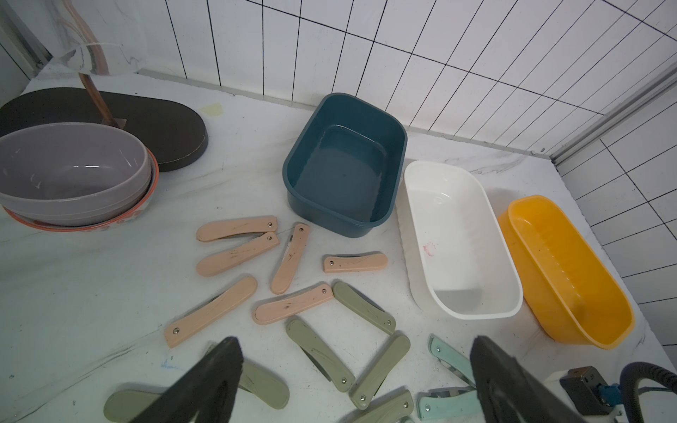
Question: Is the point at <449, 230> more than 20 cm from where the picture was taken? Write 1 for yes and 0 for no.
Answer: 1

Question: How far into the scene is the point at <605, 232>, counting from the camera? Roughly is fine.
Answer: ~62 cm

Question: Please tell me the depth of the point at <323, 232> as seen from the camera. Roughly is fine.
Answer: ~36 cm

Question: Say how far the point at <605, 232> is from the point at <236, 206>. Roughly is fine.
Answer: ~88 cm

